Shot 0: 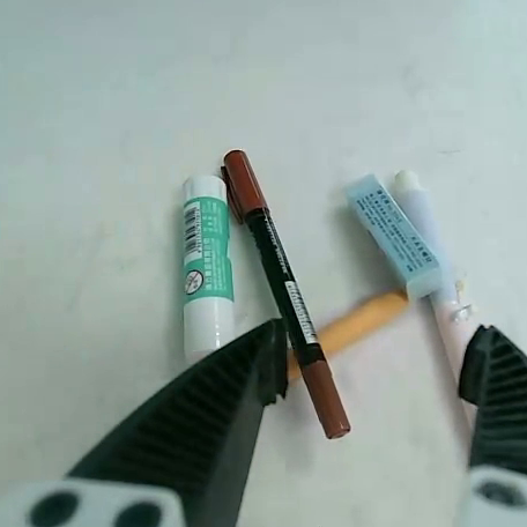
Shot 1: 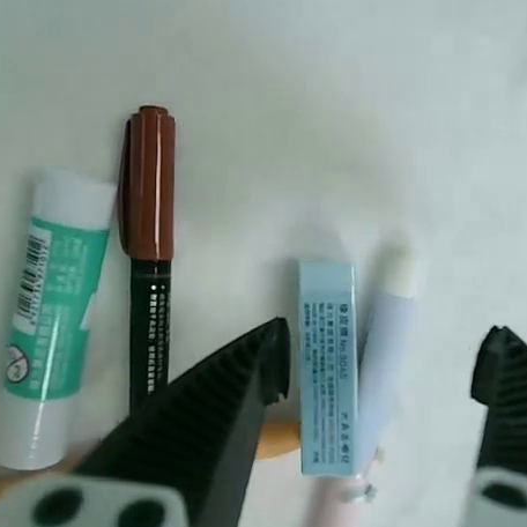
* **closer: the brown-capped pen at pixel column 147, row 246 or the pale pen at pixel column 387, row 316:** the brown-capped pen
